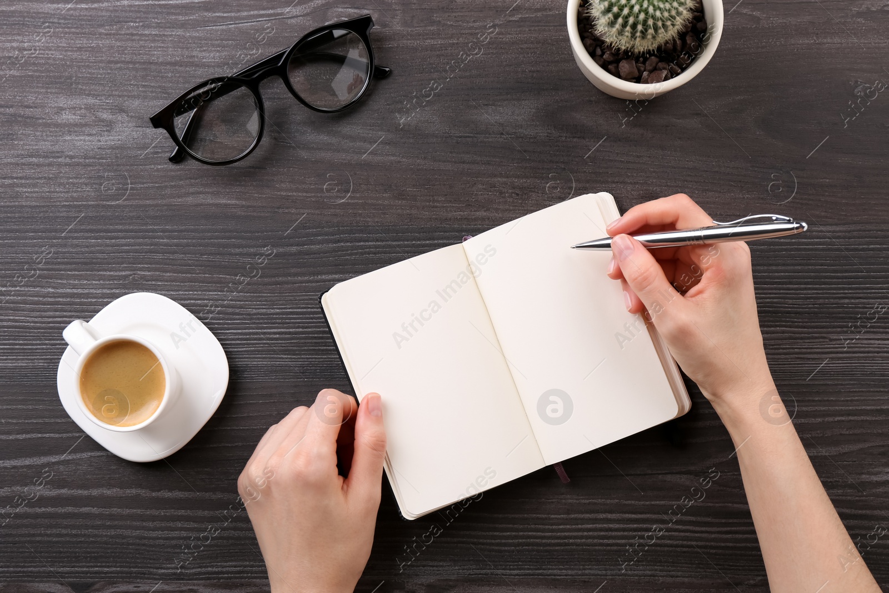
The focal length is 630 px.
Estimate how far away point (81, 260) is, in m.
0.42
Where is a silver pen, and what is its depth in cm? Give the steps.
Pixel: (711, 234)
Edges: (573, 248), (807, 225)
Size in pixels = √((807 - 573)² + (248 - 225)²) = 235 px
True size ≈ 12.2 cm
Distance from the camera = focal length · true size / size in pixels = 630 · 12.2 / 235 = 32.7 cm
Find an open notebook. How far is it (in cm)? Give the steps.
Pixel: (502, 355)
Edges: (355, 388), (649, 326)
Size in pixels = √((649 - 355)² + (388 - 326)²) = 300 px
True size ≈ 18.2 cm
Distance from the camera = focal length · true size / size in pixels = 630 · 18.2 / 300 = 38.2 cm
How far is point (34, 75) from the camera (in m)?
0.42
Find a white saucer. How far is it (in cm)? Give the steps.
Pixel: (179, 351)
Edges: (141, 459), (170, 299)
Size in pixels = √((170 - 141)² + (459 - 299)²) = 163 px
True size ≈ 10.5 cm
Distance from the camera = focal length · true size / size in pixels = 630 · 10.5 / 163 = 40.6 cm
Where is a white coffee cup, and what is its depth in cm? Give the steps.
Pixel: (96, 342)
Edges: (64, 330), (165, 408)
Size in pixels = √((165 - 64)² + (408 - 330)²) = 128 px
True size ≈ 7.6 cm
Distance from the camera = focal length · true size / size in pixels = 630 · 7.6 / 128 = 37.4 cm
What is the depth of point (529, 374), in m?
0.38
